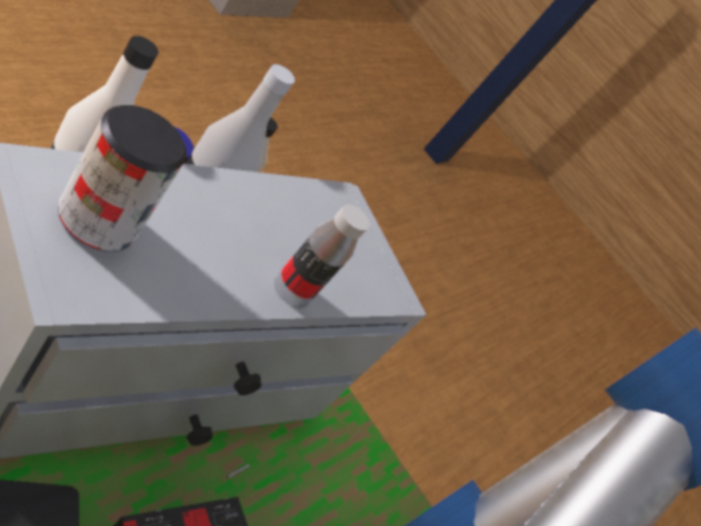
Input: Quick one: depth of the bottle located at (320, 257)? In cm, please.
Output: Approx. 74.5cm.
Input: I need to know: is the can located at (121, 178) over 200cm from the camera?
Output: No.
Input: Estimate depth: point (54, 408). In cm, please.
Output: Approx. 70.9cm.
Input: What depth would a depth sensor at the camera report for point (303, 283)? In cm, please.
Output: Approx. 76.6cm.
Input: Find the depth of point (244, 432). In cm, please.
Output: Approx. 94.7cm.
